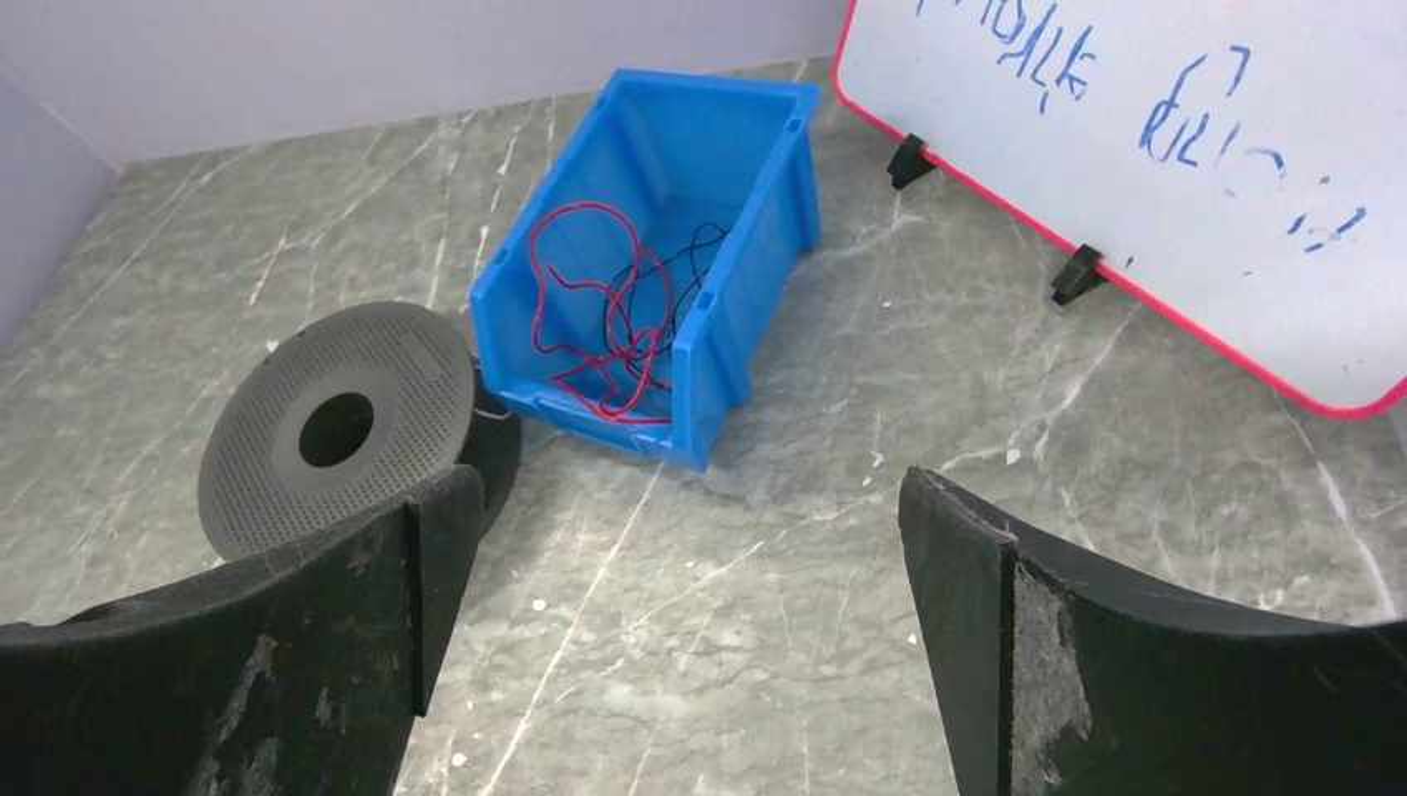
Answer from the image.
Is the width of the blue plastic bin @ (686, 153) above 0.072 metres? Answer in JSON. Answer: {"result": true}
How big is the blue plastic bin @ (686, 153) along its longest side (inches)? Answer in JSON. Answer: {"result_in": 9.8}
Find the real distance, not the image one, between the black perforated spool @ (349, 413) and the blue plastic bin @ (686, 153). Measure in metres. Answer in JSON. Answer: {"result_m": 0.299}
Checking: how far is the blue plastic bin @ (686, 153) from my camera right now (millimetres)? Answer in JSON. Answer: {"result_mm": 524}
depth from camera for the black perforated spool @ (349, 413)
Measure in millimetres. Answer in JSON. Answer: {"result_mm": 490}
